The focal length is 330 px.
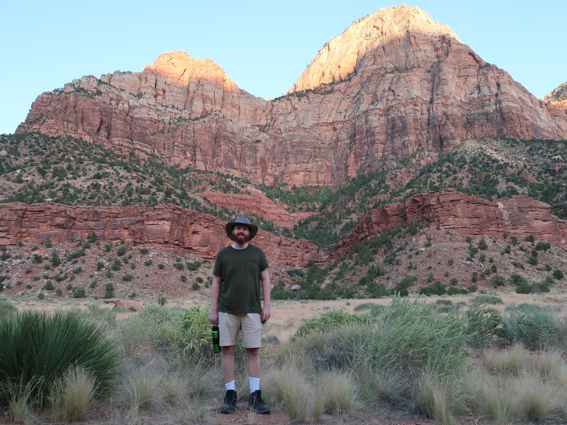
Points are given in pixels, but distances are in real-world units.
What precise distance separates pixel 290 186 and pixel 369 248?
37638 mm

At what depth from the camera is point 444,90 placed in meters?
67.2

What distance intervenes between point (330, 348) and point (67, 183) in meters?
40.0

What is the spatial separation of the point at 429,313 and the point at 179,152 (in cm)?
6636

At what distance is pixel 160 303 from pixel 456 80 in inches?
2882

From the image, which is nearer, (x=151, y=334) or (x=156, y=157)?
(x=151, y=334)

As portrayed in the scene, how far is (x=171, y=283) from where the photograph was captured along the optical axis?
30.7 m

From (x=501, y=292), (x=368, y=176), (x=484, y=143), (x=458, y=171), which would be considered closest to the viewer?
(x=501, y=292)

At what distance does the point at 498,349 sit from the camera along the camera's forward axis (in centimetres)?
653

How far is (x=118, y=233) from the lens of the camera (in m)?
34.1

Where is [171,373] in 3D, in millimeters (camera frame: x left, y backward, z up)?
(1547, -4524, -2220)

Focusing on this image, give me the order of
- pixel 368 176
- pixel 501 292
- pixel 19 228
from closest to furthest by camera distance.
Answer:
pixel 501 292
pixel 19 228
pixel 368 176

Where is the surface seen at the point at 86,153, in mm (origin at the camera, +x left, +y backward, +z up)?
(26319, -43919, 7837)

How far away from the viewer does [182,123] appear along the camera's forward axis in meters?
71.4

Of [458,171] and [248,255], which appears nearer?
[248,255]

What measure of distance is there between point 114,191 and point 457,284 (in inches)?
1445

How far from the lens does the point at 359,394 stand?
395cm

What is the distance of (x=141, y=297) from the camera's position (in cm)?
2725

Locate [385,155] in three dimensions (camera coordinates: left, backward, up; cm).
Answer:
(-2094, -6719, 1164)

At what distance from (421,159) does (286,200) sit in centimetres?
2711

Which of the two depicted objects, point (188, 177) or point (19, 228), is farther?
point (188, 177)

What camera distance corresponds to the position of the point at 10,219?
3068cm

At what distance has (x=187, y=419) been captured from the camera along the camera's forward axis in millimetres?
3250
